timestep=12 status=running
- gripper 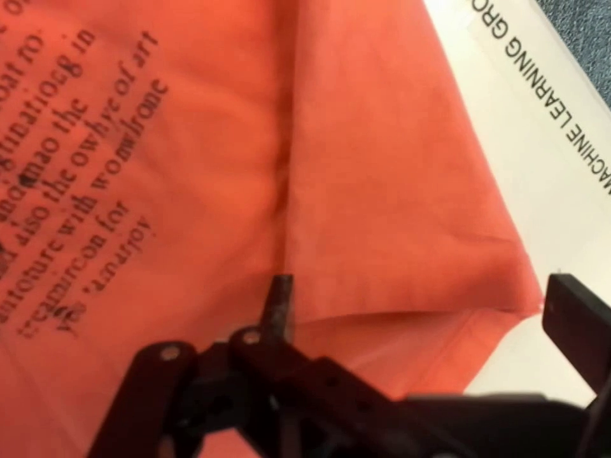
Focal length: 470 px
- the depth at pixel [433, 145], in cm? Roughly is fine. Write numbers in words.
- Sixteen centimetres
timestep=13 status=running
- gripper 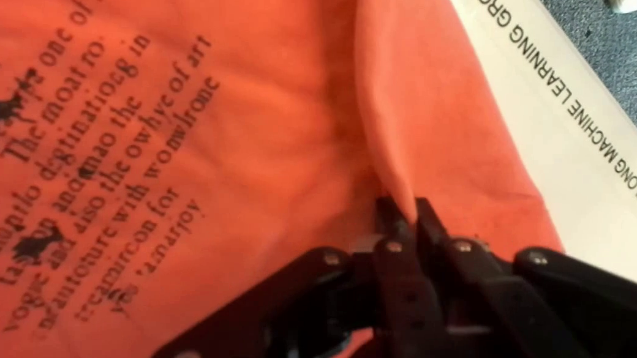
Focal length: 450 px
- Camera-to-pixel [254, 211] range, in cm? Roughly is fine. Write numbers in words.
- Sixteen centimetres
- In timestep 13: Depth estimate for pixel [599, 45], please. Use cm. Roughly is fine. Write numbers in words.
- One hundred one centimetres
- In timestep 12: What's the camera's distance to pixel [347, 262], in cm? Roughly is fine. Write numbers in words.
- Sixteen centimetres
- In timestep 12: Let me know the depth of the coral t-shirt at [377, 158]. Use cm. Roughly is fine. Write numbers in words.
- Sixteen centimetres
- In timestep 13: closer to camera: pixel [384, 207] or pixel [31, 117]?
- Pixel [31, 117]
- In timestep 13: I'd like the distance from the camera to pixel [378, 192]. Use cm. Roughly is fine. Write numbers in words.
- Sixteen centimetres
